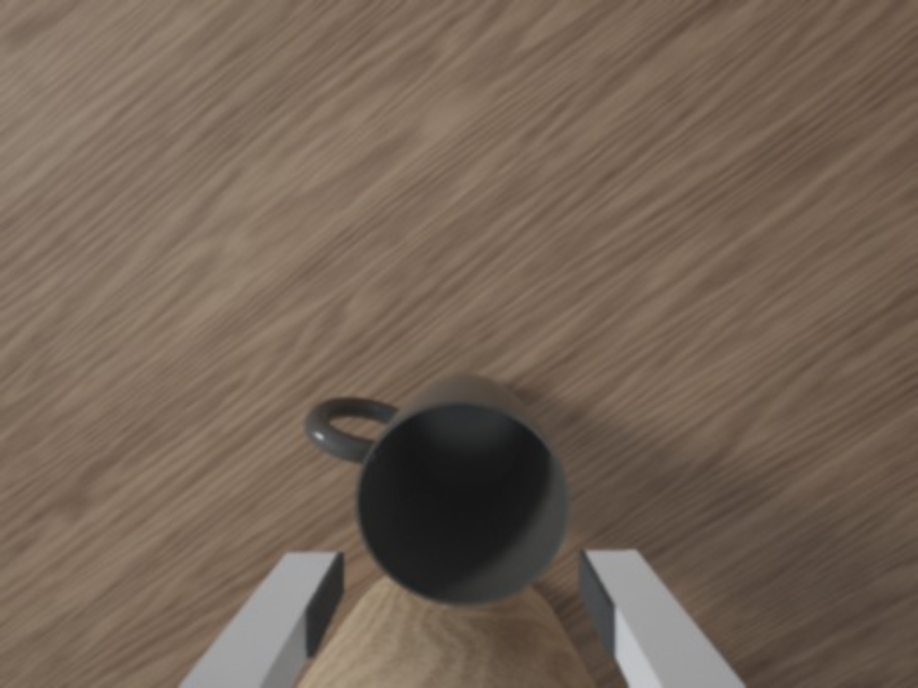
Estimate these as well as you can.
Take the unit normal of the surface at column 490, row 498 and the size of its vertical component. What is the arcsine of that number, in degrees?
Approx. 7 degrees.
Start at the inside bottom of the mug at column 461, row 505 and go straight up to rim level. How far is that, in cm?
Approx. 9 centimetres.
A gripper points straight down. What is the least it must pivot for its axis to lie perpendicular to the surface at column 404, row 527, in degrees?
Approx. 88 degrees.
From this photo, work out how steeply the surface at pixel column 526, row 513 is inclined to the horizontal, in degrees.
Approx. 87 degrees.
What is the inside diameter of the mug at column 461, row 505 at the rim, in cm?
Approx. 7 centimetres.
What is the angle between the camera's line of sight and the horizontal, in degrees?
Approx. 84 degrees.
